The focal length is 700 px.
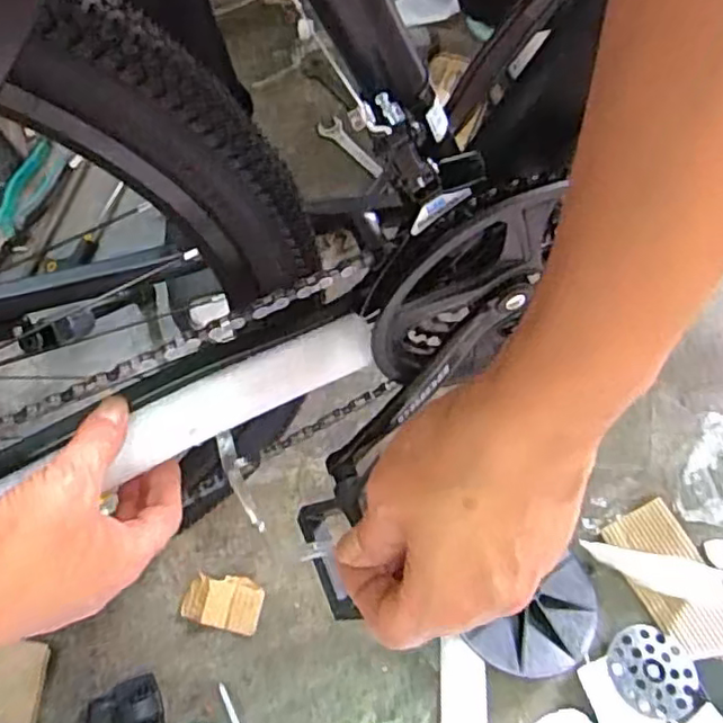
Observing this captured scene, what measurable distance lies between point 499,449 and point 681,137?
10.9 cm

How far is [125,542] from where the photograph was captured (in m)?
0.335

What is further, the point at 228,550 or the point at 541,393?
the point at 228,550

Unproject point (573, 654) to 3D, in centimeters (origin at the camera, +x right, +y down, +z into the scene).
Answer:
(18.1, 25.1, 60.6)

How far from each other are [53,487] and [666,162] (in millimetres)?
270

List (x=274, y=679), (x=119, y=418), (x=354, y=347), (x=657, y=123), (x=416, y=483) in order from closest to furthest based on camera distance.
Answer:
(x=657, y=123) < (x=416, y=483) < (x=119, y=418) < (x=354, y=347) < (x=274, y=679)

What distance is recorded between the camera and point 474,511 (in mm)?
242

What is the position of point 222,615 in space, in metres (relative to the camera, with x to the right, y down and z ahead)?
(-0.129, 0.235, 0.649)

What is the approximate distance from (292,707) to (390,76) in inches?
21.35

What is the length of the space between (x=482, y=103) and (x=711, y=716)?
1.703 ft

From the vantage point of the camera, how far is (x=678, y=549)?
26.25 inches

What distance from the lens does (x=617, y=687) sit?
610 millimetres

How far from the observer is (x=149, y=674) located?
63.5 centimetres

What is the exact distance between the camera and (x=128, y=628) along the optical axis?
0.658 m

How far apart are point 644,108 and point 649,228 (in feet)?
0.103

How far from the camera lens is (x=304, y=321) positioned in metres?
0.416

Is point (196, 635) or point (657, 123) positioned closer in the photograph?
point (657, 123)

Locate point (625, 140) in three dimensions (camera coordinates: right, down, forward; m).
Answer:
(0.072, -0.060, 0.192)

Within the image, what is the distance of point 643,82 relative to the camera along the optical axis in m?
0.185

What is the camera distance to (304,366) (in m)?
0.408

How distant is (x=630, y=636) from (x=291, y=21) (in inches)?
31.17

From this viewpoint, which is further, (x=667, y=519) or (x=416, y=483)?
(x=667, y=519)

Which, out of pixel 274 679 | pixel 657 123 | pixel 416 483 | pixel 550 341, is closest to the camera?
pixel 657 123
